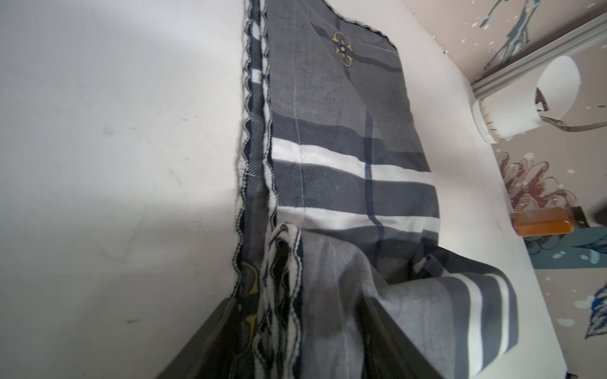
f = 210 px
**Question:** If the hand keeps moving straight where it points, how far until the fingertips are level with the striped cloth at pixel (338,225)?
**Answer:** About 5.0 cm, forward only.

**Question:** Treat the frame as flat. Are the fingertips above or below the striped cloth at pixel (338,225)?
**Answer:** The fingertips appear below the striped cloth at pixel (338,225) in the frame.

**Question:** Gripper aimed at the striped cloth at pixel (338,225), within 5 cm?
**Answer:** yes

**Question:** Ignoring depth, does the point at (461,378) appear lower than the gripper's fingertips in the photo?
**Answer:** Yes.

